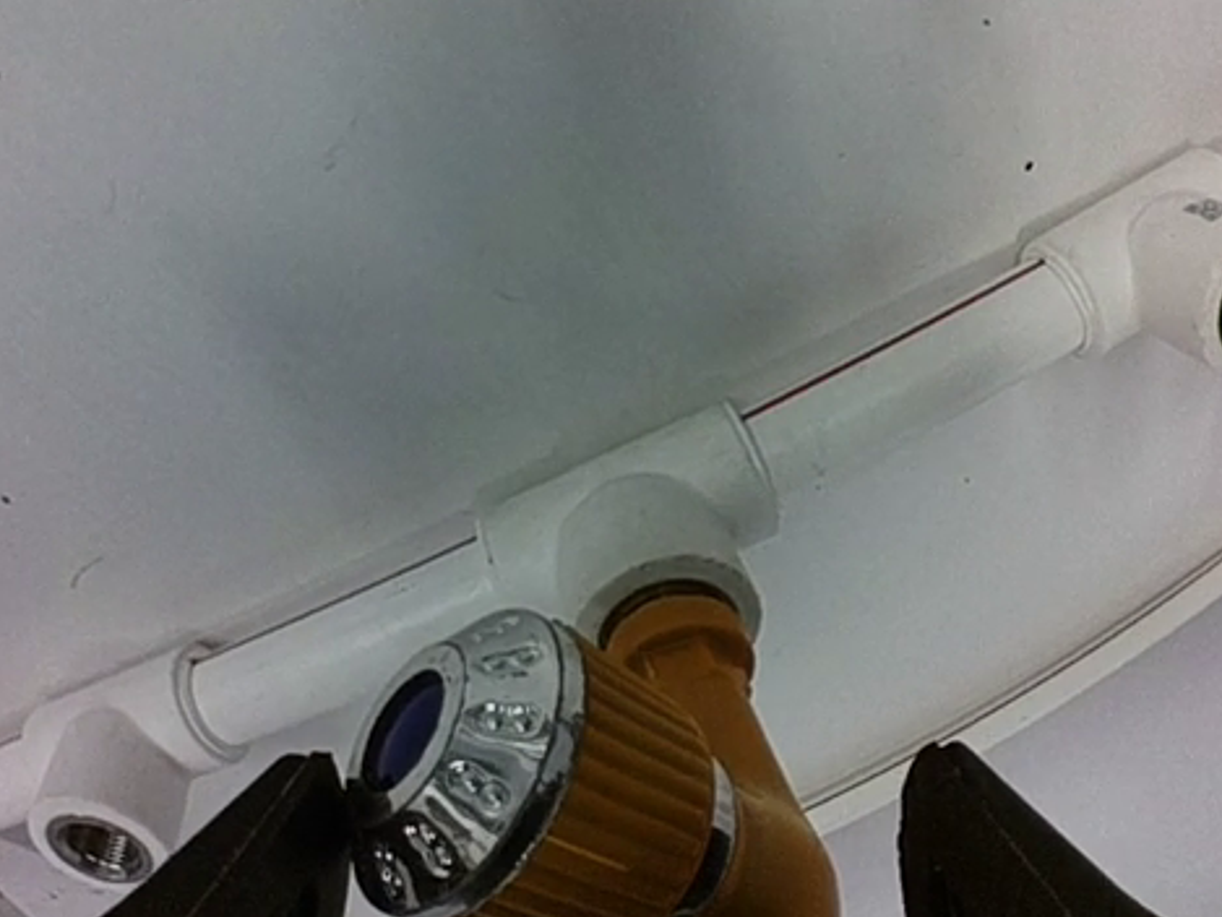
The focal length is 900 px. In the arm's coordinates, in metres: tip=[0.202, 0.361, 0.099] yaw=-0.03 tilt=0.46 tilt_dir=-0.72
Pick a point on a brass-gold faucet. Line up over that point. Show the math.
Brass-gold faucet: at (707, 759)
Where the gripper would land: (641, 792)
Offset right in the picture ≈ 0.008 m
Offset up in the picture ≈ -0.001 m
Picture right, in the arm's axes = (cos(yaw), sin(yaw)) = (cos(-0.03), sin(-0.03)) = (1.000, -0.030)
Picture up, in the arm's axes = (-sin(yaw), cos(yaw)) = (0.030, 1.000)
Move = offset right × picture right + offset up × picture up = 0.008 × (1.000, -0.030) + (-0.001) × (0.030, 1.000) = (0.008, -0.001) m
Goal = tip + move = (0.202, 0.361) + (0.008, -0.001) = (0.210, 0.360) m
Distance to move = √(0.008² + (-0.001)²) = 0.008 m
Lined up to begin with (within 0.02 m)? 0.008 < 0.02, so yes
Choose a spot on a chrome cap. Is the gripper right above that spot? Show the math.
Chrome cap: at (459, 746)
Where the gripper would land: (641, 792)
Offset right in the picture ≈ -0.017 m
Offset up in the picture ≈ 0.012 m
Picture right, in the arm's axes = (cos(yaw), sin(yaw)) = (cos(-0.03), sin(-0.03)) = (1.000, -0.030)
Picture up, in the arm's axes = (-sin(yaw), cos(yaw)) = (0.030, 1.000)
Move = offset right × picture right + offset up × picture up = -0.017 × (1.000, -0.030) + 0.012 × (0.030, 1.000) = (-0.017, 0.013) m
Goal = tip + move = (0.202, 0.361) + (-0.017, 0.013) = (0.185, 0.374) m
Distance to move = √((-0.017)² + 0.013²) = 0.021 m
Lined up (within 0.02 m)? 0.021 ≥ 0.02, so no
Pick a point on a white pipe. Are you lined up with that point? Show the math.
White pipe: at (902, 384)
Where the gripper would land: (641, 792)
Offset right in the picture ≈ 0.097 m
Offset up in the picture ≈ -0.043 m, ignoring height (the point only appears above the landing spot because of the viewpoint)
Picture right, in the arm's axes = (cos(yaw), sin(yaw)) = (cos(-0.03), sin(-0.03)) = (1.000, -0.030)
Picture up, in the arm's axes = (-sin(yaw), cos(yaw)) = (0.030, 1.000)
Move = offset right × picture right + offset up × picture up = 0.097 × (1.000, -0.030) + (-0.043) × (0.030, 1.000) = (0.096, -0.046) m
Goal = tip + move = (0.202, 0.361) + (0.096, -0.046) = (0.298, 0.315) m
Distance to move = √(0.096² + (-0.046)²) = 0.106 m
Lined up (within 0.02 m)? 0.106 ≥ 0.02, so no
